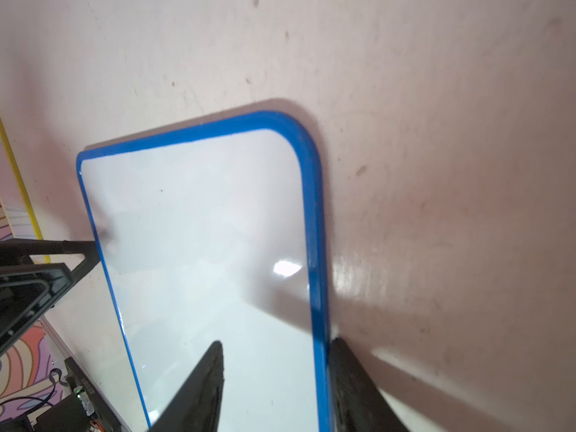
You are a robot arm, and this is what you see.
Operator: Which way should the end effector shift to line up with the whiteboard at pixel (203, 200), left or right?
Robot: left
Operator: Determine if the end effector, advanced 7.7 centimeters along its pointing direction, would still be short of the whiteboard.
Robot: No.
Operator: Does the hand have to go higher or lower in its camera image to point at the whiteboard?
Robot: up
